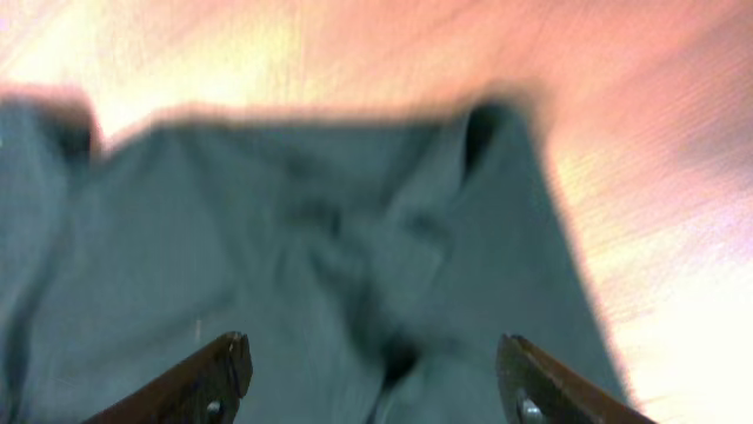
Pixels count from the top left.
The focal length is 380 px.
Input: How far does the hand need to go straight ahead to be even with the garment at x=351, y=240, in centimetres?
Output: 18.1 centimetres.
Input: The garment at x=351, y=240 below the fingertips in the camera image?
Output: No.
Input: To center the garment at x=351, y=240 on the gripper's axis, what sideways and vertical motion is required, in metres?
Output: 0.018 metres left, 0.069 metres down.
